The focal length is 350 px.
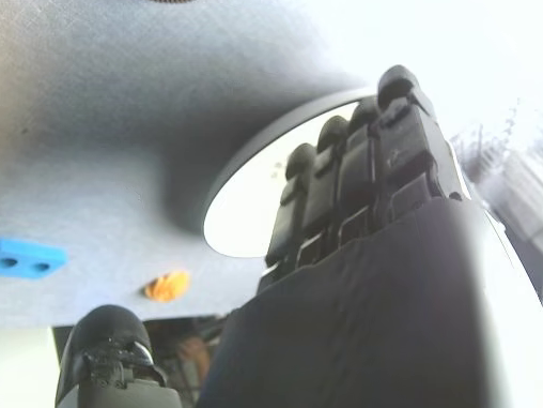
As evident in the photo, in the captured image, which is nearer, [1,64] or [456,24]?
[1,64]

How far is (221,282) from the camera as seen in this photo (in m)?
0.427

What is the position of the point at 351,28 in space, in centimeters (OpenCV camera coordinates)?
(4.2, -9.2, 18.4)

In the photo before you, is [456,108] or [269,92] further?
[456,108]

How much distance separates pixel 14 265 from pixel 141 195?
8.0cm

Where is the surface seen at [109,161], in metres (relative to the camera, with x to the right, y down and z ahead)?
(-0.083, -0.022, 0.189)

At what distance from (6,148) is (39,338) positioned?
19.72 inches

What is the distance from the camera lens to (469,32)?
0.230 meters

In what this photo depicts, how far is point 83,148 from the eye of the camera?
0.176 metres

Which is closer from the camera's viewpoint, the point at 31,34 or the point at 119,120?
the point at 31,34

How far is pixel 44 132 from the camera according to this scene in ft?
0.520

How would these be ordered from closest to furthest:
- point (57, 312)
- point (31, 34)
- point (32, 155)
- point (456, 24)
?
point (31, 34) → point (32, 155) → point (456, 24) → point (57, 312)

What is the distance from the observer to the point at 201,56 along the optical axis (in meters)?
0.161

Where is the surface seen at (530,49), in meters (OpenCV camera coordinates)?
(0.225, -0.134, 0.287)

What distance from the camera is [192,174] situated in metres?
0.228

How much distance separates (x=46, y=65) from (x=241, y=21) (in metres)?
0.077

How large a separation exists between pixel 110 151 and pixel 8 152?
4.1cm

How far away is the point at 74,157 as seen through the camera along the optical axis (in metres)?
0.178

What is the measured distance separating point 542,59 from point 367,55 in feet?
0.761

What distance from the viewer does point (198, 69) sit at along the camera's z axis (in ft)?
0.544

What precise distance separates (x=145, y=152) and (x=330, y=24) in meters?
0.117

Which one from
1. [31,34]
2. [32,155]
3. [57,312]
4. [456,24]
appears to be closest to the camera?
[31,34]

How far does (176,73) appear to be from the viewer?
0.163 metres
